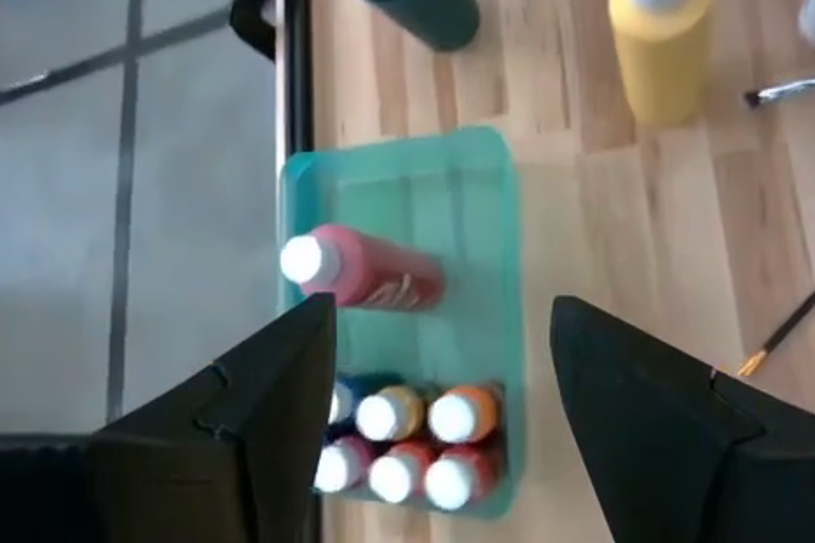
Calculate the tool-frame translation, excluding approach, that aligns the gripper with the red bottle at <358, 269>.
0.033 metres to the left / 0.077 metres down
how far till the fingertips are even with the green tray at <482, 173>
0.344 metres
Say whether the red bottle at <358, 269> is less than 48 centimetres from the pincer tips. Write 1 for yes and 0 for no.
1
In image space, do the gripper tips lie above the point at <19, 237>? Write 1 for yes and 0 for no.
0
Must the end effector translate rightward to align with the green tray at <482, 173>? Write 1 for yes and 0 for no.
1
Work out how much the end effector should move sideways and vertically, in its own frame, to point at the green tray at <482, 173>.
0.057 metres to the right / 0.054 metres down
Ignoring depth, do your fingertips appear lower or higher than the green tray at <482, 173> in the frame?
lower
